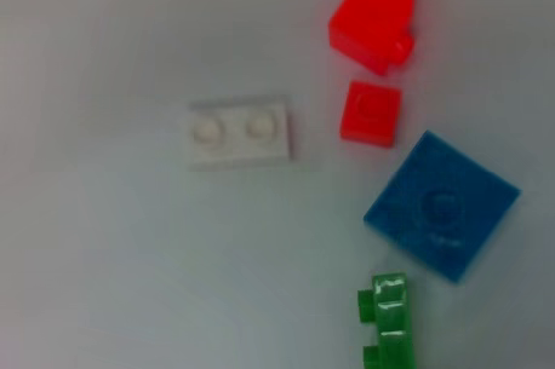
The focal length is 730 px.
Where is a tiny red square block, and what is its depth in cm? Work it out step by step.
Pixel: (371, 115)
Opposite edges: (366, 141), (376, 85)
Size in pixels = sqrt((376 - 366)^2 + (141 - 85)^2) = 57 px
True size: about 1.7 cm
Depth = focal length * true size / size in pixels = 730 * 1.7 / 57 = 21.8 cm
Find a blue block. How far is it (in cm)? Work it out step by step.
Pixel: (440, 206)
Opposite edges: (395, 174), (488, 237)
Size in pixels = sqrt((488 - 395)^2 + (237 - 174)^2) = 112 px
True size: about 3.2 cm
Depth = focal length * true size / size in pixels = 730 * 3.2 / 112 = 20.9 cm
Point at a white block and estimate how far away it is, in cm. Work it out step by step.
Pixel: (235, 132)
Opposite edges: (187, 136), (288, 129)
Size in pixels = sqrt((288 - 187)^2 + (136 - 129)^2) = 101 px
True size: about 3.1 cm
Depth = focal length * true size / size in pixels = 730 * 3.1 / 101 = 22.4 cm
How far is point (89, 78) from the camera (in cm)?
22.8
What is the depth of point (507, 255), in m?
0.213
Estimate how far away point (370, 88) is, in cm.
21.5
